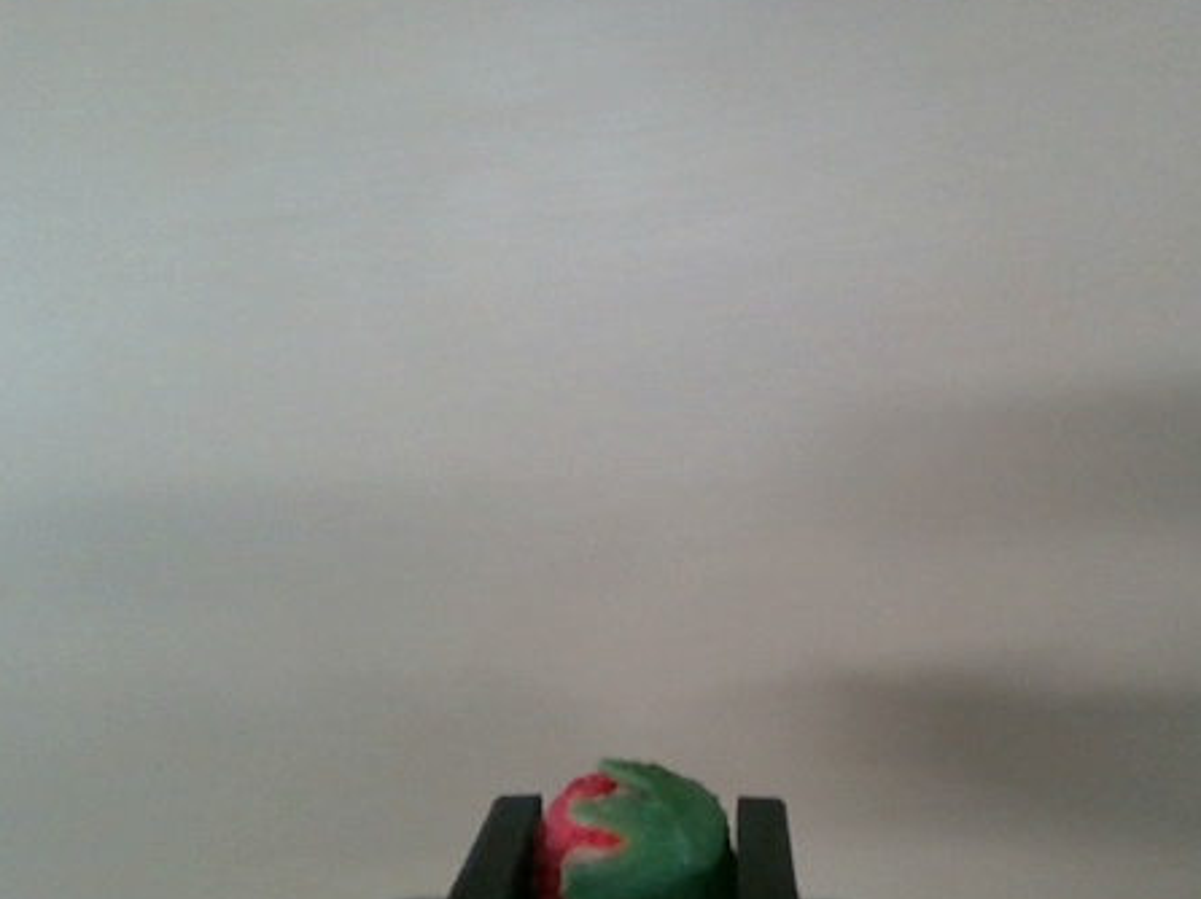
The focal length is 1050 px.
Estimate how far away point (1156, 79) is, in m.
0.199
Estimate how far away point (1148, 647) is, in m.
0.221
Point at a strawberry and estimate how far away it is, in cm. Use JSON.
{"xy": [636, 865], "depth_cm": 13.3}
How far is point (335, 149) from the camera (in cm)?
24.3
